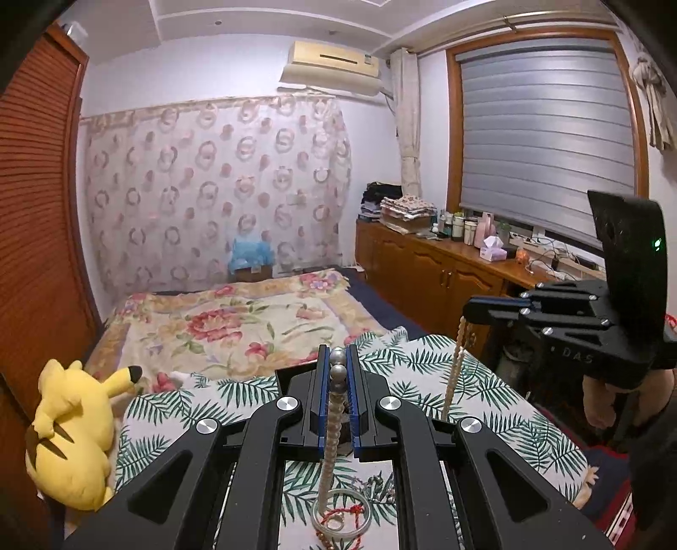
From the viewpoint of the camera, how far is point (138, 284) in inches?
67.59

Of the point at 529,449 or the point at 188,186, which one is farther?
the point at 188,186

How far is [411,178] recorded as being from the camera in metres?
2.03

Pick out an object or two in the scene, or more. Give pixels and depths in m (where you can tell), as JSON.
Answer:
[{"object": "leaf-print cloth", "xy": [423, 360], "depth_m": 0.496}, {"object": "strand", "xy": [455, 368]}, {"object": "yellow plush toy", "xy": [72, 427]}, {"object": "wooden cabinet", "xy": [440, 271], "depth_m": 1.555}, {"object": "floral bedspread", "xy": [237, 322], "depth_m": 1.131}, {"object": "clear bangle", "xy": [342, 514]}]

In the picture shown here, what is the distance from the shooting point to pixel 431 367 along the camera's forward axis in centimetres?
47.5

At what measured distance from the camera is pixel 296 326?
3.673ft

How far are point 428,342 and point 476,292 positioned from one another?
95.8 cm

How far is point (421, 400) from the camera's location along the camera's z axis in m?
0.40

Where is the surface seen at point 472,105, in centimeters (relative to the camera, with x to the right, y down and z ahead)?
(103.0, -139.6, 143.0)

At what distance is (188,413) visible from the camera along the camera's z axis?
13.37 inches

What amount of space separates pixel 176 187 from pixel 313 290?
1367mm

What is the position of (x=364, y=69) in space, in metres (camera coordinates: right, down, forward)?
(0.229, -1.886, 1.648)

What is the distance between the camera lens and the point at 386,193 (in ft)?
6.95

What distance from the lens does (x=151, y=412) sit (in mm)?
319

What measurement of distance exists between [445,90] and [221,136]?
6.039 ft

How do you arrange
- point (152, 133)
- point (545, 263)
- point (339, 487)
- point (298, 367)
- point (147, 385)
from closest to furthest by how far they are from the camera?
point (339, 487), point (298, 367), point (147, 385), point (545, 263), point (152, 133)

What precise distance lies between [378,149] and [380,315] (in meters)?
1.73

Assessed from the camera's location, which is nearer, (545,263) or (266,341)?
(266,341)
